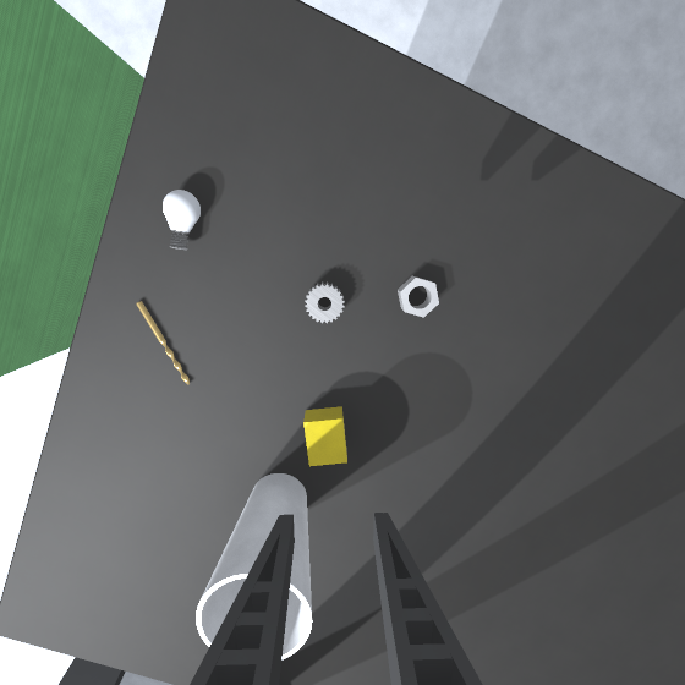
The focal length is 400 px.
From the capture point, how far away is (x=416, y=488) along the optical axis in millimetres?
340

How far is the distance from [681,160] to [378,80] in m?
1.323

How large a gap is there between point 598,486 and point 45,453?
462 mm

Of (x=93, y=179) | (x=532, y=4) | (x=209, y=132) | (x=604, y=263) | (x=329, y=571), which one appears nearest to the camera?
(x=209, y=132)

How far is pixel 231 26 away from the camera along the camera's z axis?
9.96 inches

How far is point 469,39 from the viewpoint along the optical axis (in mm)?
1044

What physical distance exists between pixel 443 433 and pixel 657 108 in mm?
1309

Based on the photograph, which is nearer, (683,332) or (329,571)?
(683,332)

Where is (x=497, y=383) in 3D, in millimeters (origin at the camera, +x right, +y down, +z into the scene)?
(123, 33, 318)

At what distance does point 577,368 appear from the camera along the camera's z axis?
0.317m

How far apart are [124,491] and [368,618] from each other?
0.818 ft

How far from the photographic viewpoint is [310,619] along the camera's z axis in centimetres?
23.0

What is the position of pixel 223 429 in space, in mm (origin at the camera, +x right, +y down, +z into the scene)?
(-96, 70, 322)

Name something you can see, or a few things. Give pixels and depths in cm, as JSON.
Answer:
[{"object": "bulb", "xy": [181, 215], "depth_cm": 26.0}, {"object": "gear", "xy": [324, 311], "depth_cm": 28.5}, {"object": "nut", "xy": [428, 301], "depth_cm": 29.1}, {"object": "block", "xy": [325, 436], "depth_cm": 30.1}, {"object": "cup", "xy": [245, 551], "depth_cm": 24.0}]

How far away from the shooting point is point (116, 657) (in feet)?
1.239

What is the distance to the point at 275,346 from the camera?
30.6cm

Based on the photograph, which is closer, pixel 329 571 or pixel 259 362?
pixel 259 362

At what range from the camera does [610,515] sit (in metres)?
0.352
